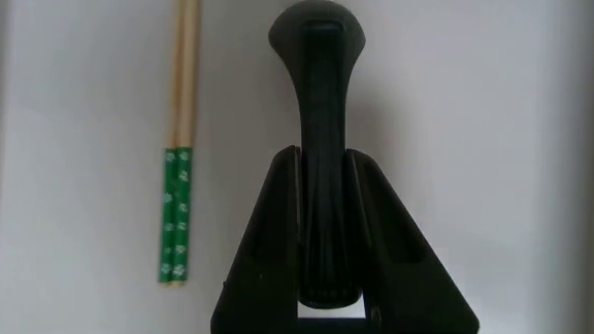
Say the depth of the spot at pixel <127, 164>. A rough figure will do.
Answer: The spot at pixel <127, 164> sits about 20 cm away.
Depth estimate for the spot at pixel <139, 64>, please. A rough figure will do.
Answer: 20 cm or so.
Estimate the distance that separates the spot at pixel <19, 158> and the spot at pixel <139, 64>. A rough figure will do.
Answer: Roughly 9 cm in a straight line.
